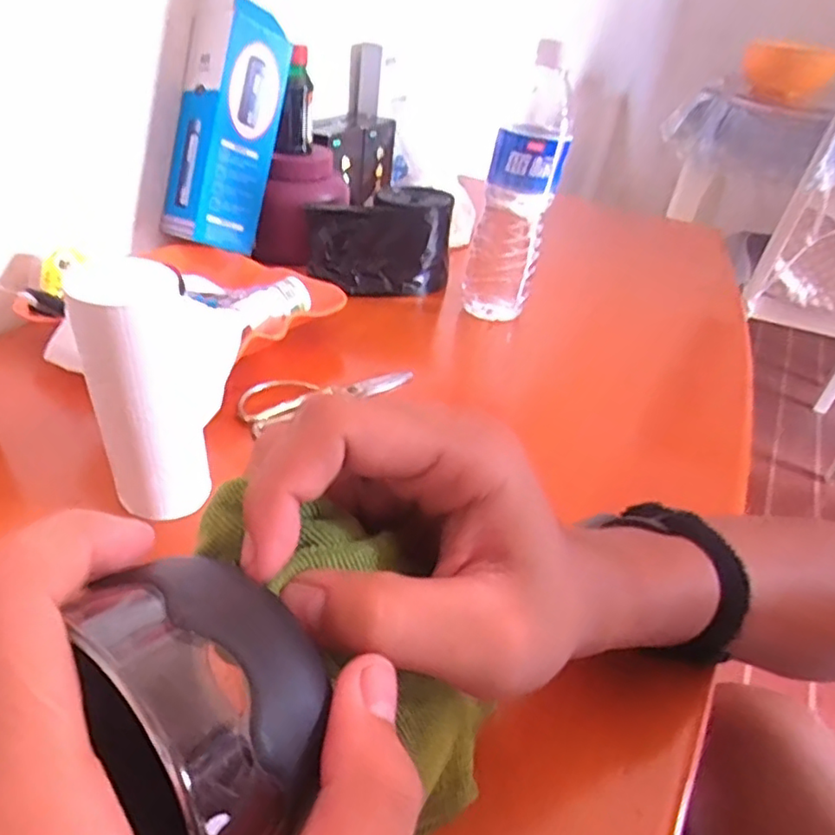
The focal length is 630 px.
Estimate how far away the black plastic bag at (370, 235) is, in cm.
64.3
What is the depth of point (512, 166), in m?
0.545
